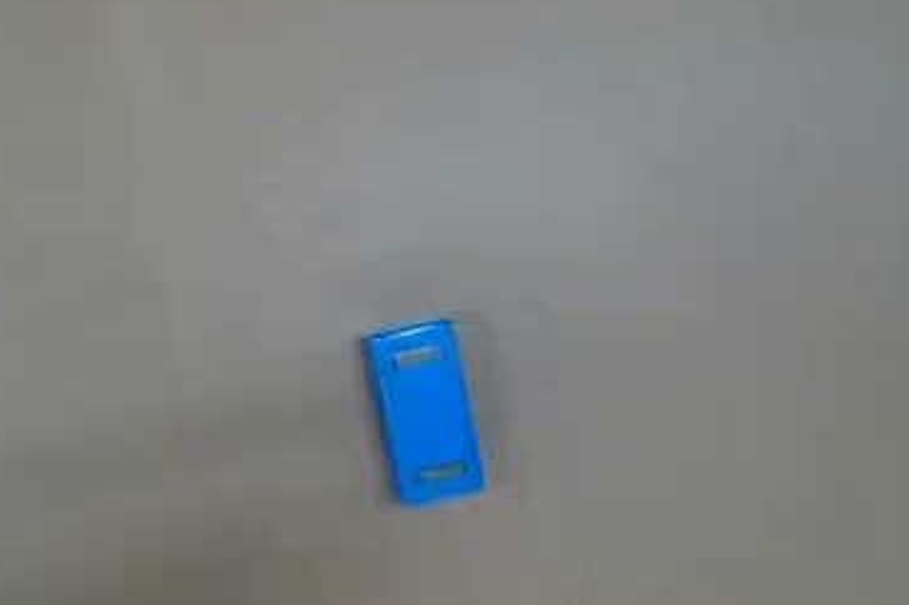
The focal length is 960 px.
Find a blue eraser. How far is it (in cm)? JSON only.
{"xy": [416, 369], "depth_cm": 57.9}
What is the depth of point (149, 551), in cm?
62.3
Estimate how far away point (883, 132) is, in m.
0.587
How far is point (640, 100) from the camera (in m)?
0.586
